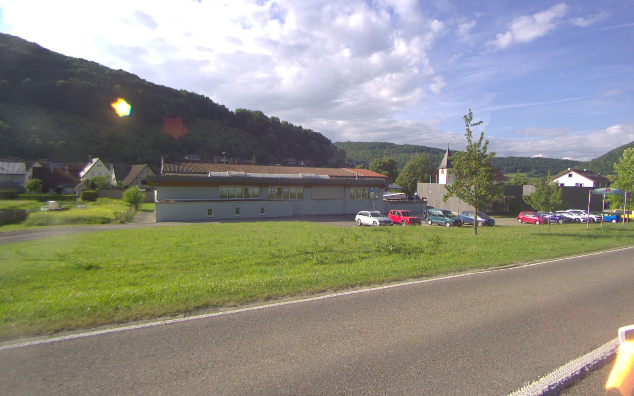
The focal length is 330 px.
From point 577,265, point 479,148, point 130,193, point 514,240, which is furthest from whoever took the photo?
point 130,193

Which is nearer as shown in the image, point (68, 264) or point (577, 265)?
point (577, 265)

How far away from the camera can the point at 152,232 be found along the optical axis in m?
19.7

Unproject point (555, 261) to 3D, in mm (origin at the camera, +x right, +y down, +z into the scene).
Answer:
(5801, 1440, 7984)

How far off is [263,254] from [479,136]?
1532 cm

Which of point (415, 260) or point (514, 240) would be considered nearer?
point (415, 260)

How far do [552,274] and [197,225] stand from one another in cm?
2229

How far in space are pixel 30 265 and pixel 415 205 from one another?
5022 centimetres

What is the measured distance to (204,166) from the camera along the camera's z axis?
2239 inches

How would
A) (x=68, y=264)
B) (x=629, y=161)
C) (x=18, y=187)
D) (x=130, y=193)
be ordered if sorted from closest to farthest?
(x=68, y=264) < (x=629, y=161) < (x=130, y=193) < (x=18, y=187)

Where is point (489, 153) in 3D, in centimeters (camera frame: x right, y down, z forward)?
(924, -246, 1764)

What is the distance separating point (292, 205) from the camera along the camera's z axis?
143 ft

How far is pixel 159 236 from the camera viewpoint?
669 inches

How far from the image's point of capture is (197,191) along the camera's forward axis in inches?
1512

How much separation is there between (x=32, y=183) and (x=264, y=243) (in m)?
74.1

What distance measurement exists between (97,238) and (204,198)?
67.0ft

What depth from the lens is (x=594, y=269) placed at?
23.7 ft

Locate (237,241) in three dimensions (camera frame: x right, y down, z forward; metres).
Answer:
(-3.56, 1.72, 14.04)

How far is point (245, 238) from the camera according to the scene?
15.8m

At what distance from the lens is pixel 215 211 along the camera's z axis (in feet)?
122

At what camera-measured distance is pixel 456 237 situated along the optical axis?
15.2 m

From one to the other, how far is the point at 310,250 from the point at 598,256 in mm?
8333

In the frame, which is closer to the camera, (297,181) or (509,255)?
(509,255)
